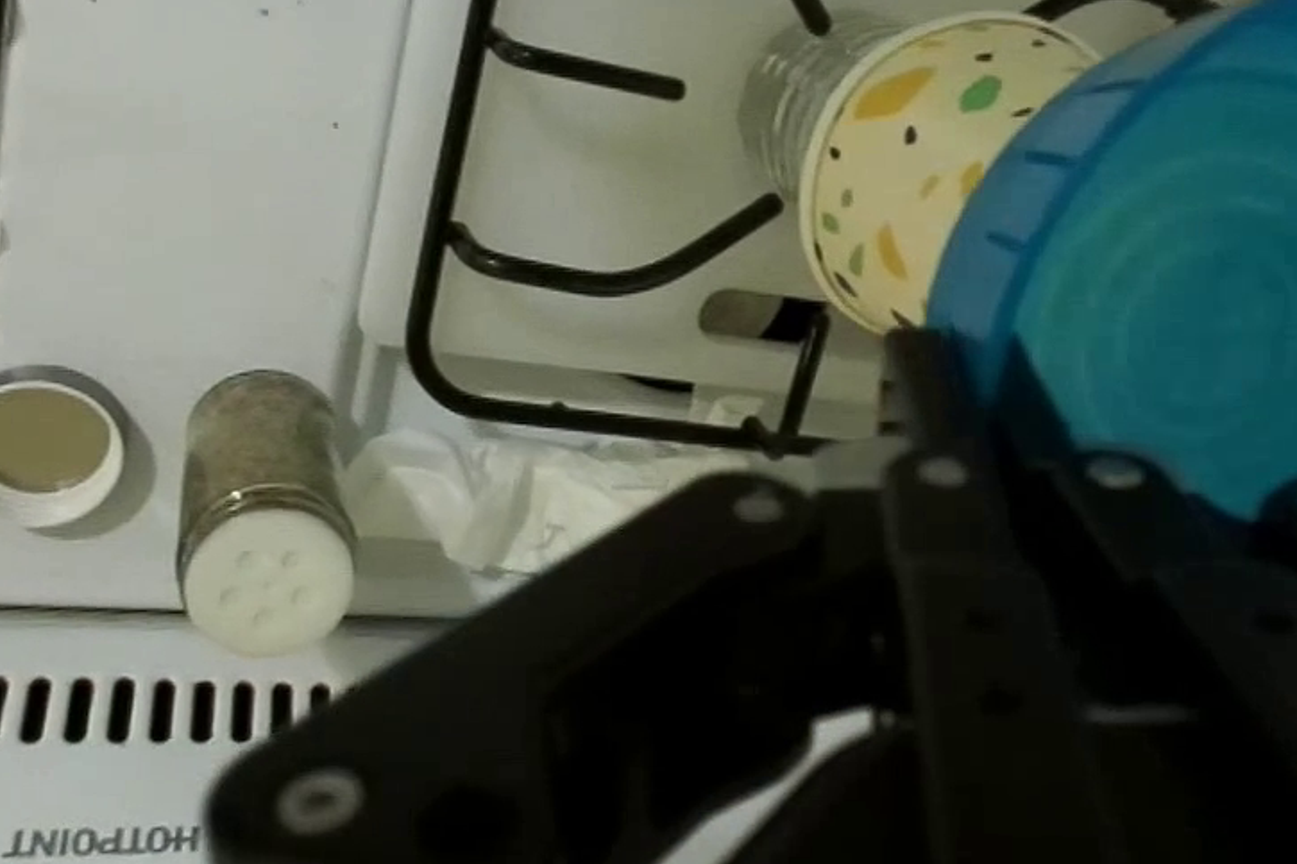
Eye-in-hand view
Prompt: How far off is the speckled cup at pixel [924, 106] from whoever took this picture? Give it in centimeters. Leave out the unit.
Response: 28.3

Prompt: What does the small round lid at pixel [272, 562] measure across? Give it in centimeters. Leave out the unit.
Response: 3.9

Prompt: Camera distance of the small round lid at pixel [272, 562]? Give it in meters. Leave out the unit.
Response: 0.314

